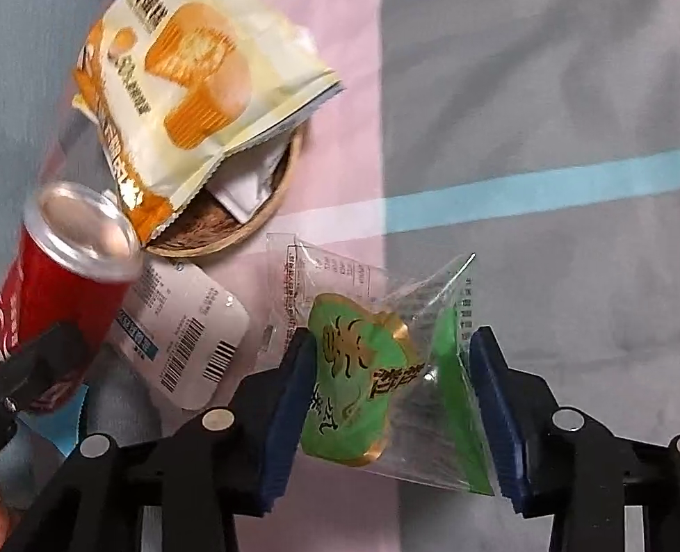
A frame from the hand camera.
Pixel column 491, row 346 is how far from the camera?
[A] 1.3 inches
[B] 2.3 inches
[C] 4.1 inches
[C] 4.1 inches
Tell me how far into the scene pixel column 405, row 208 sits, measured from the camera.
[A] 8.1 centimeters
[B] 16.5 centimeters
[B] 16.5 centimeters
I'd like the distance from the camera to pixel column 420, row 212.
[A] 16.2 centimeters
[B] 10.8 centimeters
[A] 16.2 centimeters
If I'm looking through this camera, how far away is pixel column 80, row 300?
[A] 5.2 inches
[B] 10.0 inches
[A] 5.2 inches
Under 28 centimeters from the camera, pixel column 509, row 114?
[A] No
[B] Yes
[B] Yes
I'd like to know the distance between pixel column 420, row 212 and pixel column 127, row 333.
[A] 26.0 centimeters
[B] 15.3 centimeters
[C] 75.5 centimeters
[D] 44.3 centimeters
[B] 15.3 centimeters
